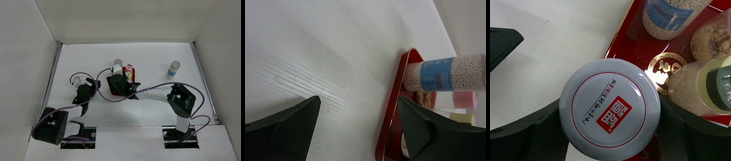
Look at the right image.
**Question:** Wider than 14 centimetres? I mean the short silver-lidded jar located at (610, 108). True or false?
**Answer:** False.

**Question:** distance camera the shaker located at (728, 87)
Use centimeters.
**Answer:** 12.2 centimetres.

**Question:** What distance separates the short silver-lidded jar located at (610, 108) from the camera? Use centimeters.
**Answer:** 10.3 centimetres.

